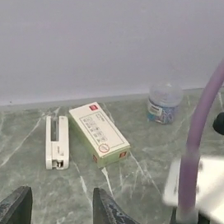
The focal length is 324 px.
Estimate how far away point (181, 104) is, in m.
0.630
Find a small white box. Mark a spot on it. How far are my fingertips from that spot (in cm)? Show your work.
Where the fingertips would meet: pixel (77, 196), depth ~ 14.9 cm
Small white box: pixel (99, 131), depth ~ 52.6 cm
Forward = object depth - fingertip depth = 52.6 - 14.9 = 37.7 cm
Right of the fingertips ~ 3.8 cm
Down from the fingertips ~ -5.9 cm
Distance = sqrt(forward**2 + right**2 + down**2) = sqrt(37.7**2 + 3.8**2 + (-5.9)**2) = 38.3 cm
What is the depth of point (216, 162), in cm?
21.0
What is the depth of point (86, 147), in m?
0.550
